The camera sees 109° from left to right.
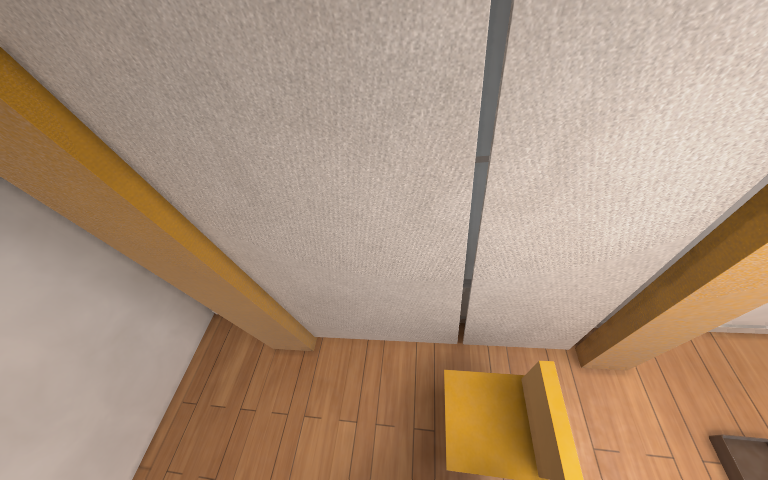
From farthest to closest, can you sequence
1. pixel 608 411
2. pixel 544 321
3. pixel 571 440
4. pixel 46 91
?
pixel 608 411
pixel 544 321
pixel 571 440
pixel 46 91

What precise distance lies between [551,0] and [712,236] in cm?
101.2

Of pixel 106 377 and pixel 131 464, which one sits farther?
pixel 131 464

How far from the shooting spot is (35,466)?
4.817 feet

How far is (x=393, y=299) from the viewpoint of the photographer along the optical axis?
1556 millimetres

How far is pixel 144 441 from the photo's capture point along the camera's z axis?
2.003 meters

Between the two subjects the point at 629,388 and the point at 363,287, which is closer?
the point at 363,287

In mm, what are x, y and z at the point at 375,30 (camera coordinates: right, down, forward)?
(-17, -426, 564)

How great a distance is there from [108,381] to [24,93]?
6.231 ft

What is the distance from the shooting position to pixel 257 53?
0.622 metres

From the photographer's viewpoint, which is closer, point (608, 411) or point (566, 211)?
point (566, 211)

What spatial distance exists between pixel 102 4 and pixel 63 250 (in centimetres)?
171.1

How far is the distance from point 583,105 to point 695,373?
85.89 inches

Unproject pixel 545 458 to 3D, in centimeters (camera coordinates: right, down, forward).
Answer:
(66.4, 89.9, 114.1)

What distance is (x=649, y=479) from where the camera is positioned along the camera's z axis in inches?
58.92

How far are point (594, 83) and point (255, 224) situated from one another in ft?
3.767

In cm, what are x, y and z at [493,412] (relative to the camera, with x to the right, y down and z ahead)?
(55.4, 87.3, 140.3)

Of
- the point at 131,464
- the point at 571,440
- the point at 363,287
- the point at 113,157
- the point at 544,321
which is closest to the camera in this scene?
the point at 113,157

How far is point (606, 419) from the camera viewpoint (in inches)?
66.07

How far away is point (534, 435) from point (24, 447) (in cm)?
255.8

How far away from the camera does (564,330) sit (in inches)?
64.91

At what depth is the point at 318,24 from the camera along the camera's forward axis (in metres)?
0.566

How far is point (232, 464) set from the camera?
1.871 metres
